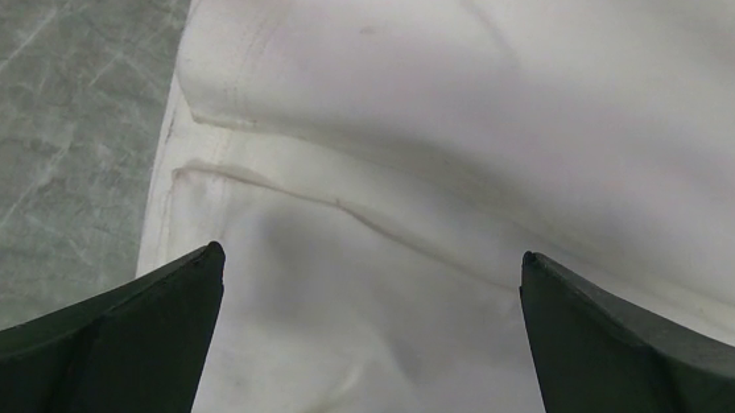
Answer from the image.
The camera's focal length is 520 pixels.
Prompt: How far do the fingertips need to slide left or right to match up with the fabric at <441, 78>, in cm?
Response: right: 2.2

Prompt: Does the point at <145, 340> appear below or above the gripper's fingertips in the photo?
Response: below

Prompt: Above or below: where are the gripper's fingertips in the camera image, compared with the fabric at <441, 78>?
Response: below

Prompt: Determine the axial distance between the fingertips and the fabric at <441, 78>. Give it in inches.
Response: 2.3

